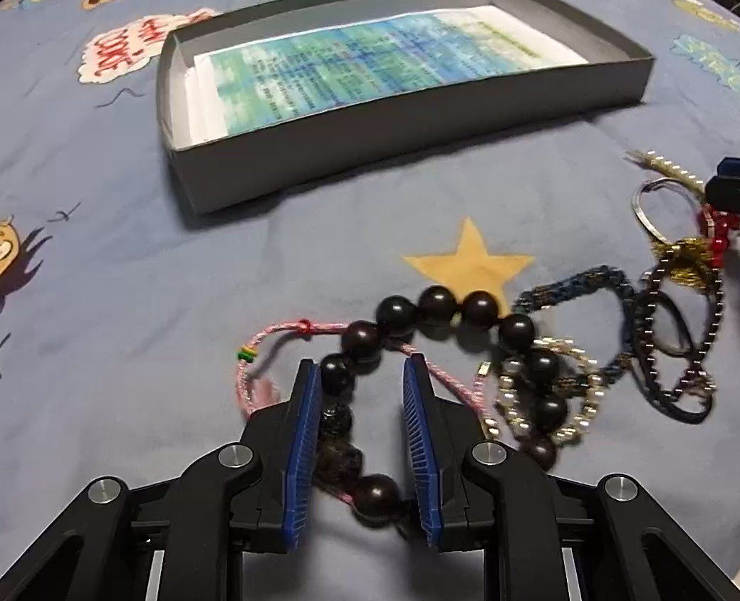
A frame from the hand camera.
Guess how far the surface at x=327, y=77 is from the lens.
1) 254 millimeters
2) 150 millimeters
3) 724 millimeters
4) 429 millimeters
1
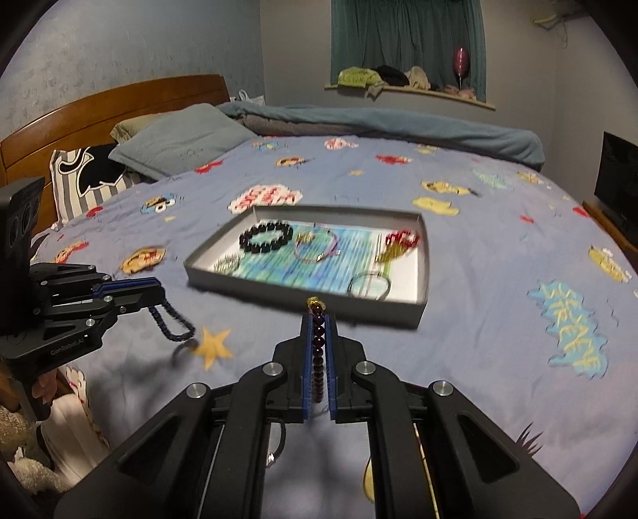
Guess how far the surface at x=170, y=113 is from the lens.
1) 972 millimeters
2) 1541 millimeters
1
